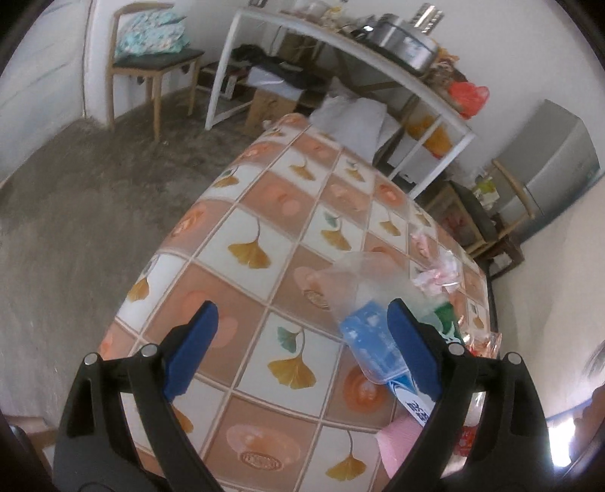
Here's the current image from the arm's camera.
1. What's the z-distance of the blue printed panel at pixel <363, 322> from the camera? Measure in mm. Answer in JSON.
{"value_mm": 235}
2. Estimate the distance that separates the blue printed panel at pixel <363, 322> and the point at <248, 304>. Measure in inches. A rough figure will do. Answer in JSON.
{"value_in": 5}
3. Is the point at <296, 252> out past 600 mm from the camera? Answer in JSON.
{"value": false}
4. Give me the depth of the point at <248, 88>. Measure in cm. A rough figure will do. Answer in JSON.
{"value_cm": 143}
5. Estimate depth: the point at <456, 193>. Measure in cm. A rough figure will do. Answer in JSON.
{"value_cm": 102}
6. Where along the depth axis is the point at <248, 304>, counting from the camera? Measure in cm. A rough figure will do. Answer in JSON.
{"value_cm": 23}
